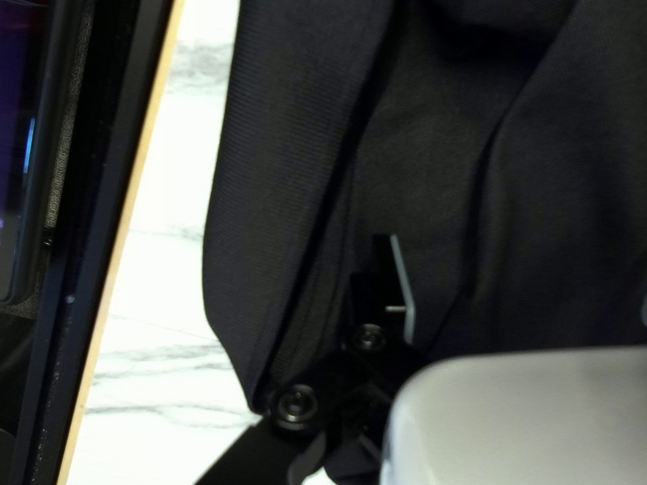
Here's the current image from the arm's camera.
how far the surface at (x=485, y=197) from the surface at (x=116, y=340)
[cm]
15.9 centimeters
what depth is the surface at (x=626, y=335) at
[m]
0.173 meters
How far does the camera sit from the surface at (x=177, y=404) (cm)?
22.1 centimeters
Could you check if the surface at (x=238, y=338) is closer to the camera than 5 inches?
Nope
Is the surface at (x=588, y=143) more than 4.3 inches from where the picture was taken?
Yep
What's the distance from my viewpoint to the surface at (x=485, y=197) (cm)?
16.0 centimeters
